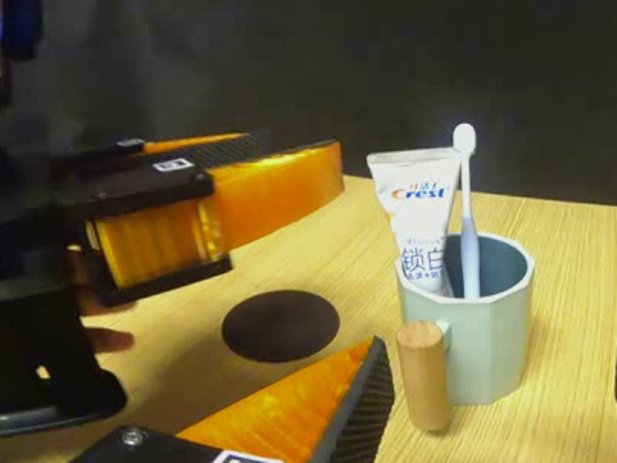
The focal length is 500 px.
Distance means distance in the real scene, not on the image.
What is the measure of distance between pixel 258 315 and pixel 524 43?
0.349 metres

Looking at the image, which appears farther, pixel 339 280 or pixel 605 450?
pixel 339 280

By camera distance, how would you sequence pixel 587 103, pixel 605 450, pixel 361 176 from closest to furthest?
pixel 605 450, pixel 587 103, pixel 361 176

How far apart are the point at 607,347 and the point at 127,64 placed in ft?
2.598

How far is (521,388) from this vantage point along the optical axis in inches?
10.28

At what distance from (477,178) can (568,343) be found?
0.274 metres

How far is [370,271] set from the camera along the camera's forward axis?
41.2cm

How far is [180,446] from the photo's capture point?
0.305 ft

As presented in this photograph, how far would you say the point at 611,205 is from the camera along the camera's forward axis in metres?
0.435

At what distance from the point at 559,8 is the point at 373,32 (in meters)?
0.193

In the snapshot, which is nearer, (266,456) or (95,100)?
(266,456)

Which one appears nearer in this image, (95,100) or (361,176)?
(361,176)

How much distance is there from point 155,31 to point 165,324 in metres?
0.499

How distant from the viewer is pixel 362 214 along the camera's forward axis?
1.690 feet

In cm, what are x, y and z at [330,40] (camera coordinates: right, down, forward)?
(1.5, -22.9, 49.4)

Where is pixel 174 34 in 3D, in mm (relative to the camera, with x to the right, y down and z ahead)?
(-210, -293, 634)

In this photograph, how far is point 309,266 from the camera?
43.7 centimetres

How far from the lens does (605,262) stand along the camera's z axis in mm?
348

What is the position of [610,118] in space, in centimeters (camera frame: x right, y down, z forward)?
(27.3, -11.3, 37.5)

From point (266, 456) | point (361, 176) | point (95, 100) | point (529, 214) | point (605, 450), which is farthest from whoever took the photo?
point (95, 100)

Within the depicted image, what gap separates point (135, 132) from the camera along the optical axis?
2.782ft

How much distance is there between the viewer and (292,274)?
42.9 centimetres

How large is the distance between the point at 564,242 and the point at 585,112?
0.464 ft
